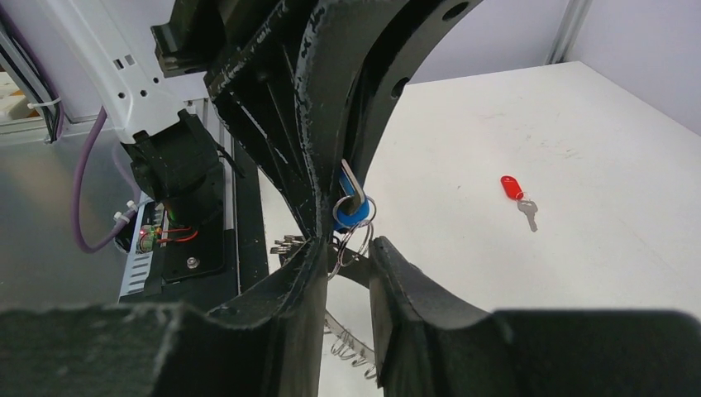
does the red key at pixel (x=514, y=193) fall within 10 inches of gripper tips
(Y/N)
N
